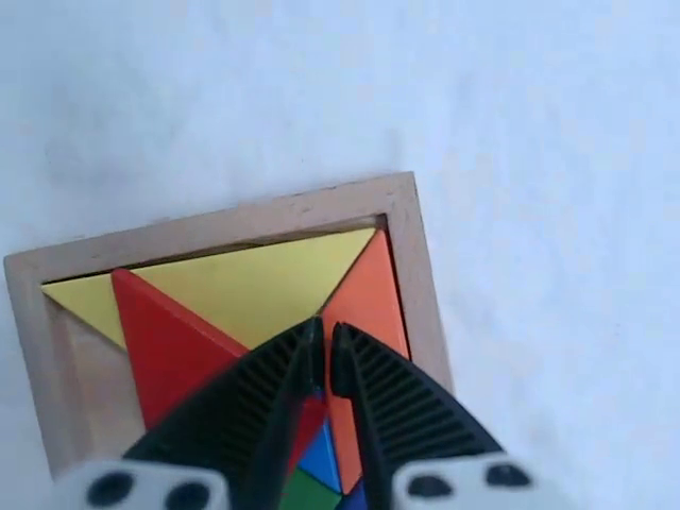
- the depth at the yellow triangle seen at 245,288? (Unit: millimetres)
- That's 133 mm.
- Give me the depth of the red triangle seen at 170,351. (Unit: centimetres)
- Estimated at 13.2 cm.
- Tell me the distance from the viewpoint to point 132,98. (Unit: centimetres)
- Looks like 13.8 cm.
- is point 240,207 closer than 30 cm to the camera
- yes
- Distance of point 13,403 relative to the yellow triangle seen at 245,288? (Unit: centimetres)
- Best guess: 8.3 cm.
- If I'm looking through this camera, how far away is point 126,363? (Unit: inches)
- Approximately 5.7 in.
